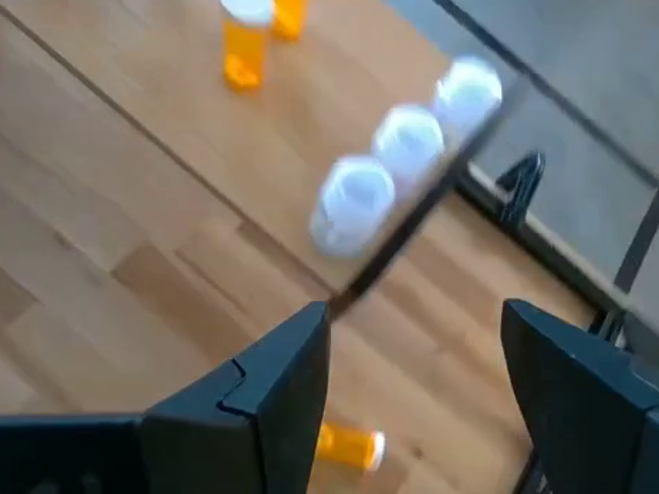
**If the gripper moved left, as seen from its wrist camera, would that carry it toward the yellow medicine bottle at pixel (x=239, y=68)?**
yes

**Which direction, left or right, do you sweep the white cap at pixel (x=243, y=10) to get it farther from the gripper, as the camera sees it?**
left

